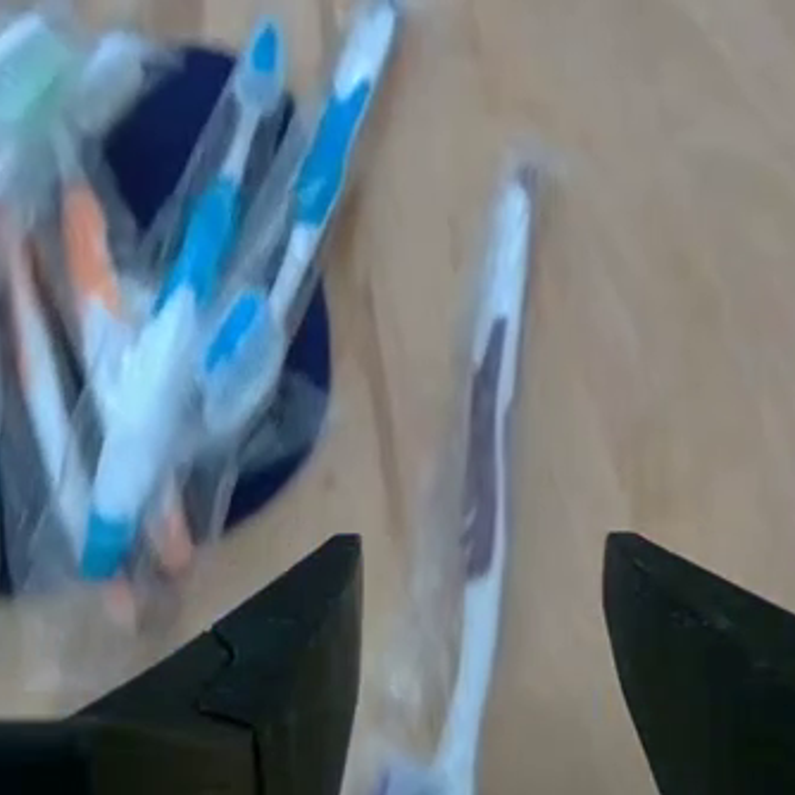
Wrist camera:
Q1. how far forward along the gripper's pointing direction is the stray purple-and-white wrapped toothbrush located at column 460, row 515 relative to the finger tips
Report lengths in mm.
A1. 51 mm in the pointing direction.

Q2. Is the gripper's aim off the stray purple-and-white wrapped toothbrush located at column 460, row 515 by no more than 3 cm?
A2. Yes.

